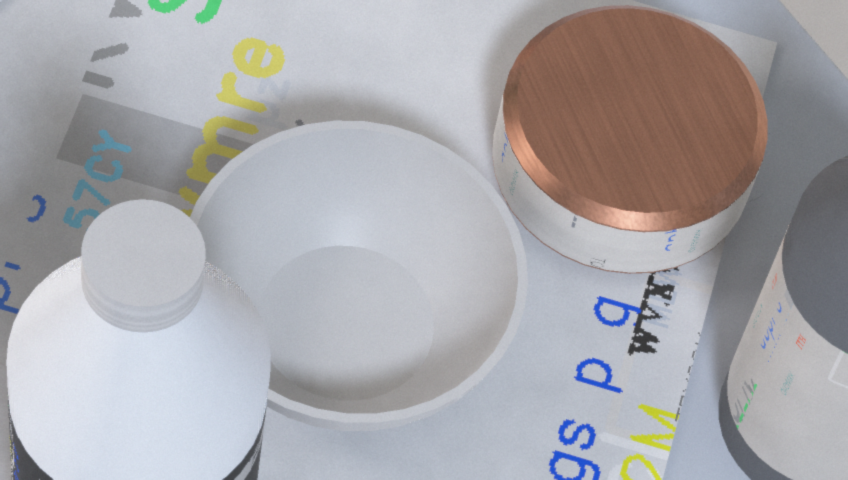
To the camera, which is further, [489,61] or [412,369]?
[489,61]

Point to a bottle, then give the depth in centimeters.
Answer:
(138, 360), 70.6 centimeters

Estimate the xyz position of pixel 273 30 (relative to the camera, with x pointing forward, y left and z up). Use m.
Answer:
(0.947, 0.050, 0.069)

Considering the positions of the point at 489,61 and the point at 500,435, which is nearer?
the point at 500,435

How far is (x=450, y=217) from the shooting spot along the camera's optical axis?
0.893 m

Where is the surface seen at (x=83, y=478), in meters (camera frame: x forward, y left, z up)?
(0.729, 0.087, -0.061)

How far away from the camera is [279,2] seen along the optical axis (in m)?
0.953

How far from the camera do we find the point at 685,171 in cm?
89.4

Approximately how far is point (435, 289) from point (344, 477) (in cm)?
6.9

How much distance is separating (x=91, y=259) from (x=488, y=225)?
0.217 metres

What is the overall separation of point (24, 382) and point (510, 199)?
23.2 centimetres

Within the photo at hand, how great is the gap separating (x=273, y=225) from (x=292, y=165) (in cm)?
2.0

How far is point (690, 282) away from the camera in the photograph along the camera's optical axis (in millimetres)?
915

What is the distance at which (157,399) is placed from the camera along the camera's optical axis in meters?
0.713

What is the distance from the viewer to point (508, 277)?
873mm

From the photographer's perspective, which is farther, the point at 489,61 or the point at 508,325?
the point at 489,61

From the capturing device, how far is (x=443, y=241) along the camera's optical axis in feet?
2.941

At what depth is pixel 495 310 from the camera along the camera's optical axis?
2.871ft
